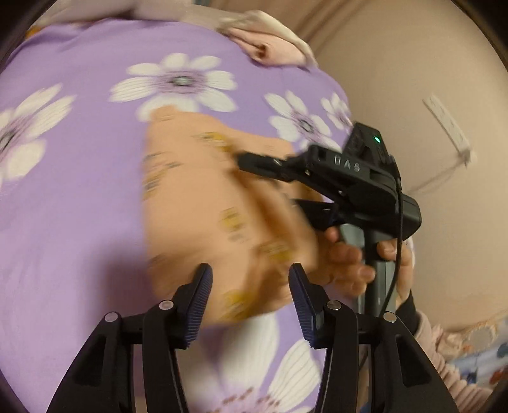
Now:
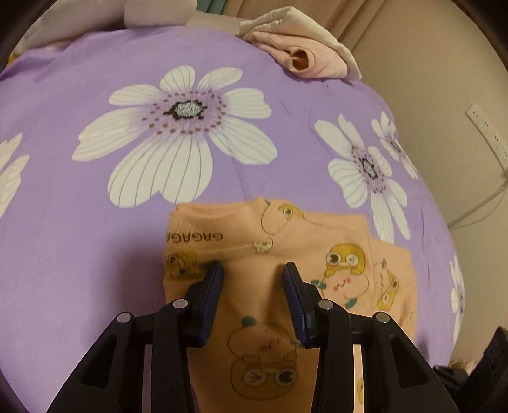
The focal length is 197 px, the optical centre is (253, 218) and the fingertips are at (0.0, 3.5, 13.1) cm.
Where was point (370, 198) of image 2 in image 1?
[302, 140]
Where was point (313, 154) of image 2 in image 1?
[260, 112]
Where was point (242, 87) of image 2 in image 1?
[217, 70]
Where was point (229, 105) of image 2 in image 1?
[208, 80]
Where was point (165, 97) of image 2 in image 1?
[166, 73]
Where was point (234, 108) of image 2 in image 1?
[212, 83]
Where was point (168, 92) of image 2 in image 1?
[168, 70]
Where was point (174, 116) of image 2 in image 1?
[172, 83]
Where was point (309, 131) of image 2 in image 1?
[260, 99]
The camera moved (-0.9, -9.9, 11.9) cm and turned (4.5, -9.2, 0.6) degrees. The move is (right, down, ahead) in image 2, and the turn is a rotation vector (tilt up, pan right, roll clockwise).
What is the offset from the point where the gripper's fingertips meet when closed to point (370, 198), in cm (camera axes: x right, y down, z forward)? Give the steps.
In image 1: (302, 140)
Lens distortion: too large to triangulate
Depth ≈ 23.4 cm
Right of the camera ≈ 16.0 cm
Down from the camera ≈ -2.7 cm
Offset = (right, down, depth) − fingertips = (16.0, -2.7, 23.4) − (0.0, 3.5, 13.1) = (16.0, -6.2, 10.3) cm
Between the fingers? no
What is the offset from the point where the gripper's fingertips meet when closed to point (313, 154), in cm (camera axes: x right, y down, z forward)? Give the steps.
In image 1: (260, 112)
Lens distortion: too large to triangulate
Depth ≈ 23.3 cm
Right of the camera ≈ 7.6 cm
Down from the camera ≈ -8.1 cm
Offset = (right, down, depth) − fingertips = (7.6, -8.1, 23.3) − (0.0, 3.5, 13.1) = (7.6, -11.6, 10.2) cm
Between the fingers? no
